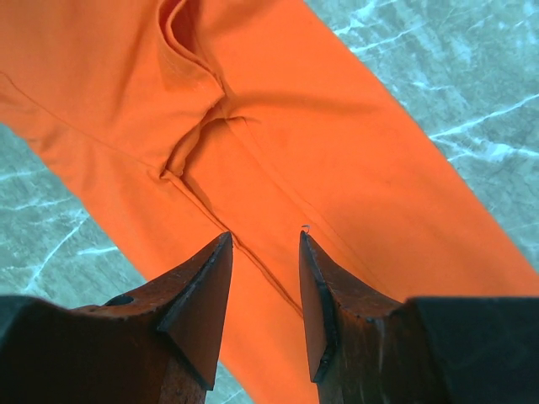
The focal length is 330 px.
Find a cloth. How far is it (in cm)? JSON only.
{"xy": [195, 119], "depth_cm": 23.7}
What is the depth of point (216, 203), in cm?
26.5
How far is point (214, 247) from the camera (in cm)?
12.6
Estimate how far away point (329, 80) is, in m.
0.238
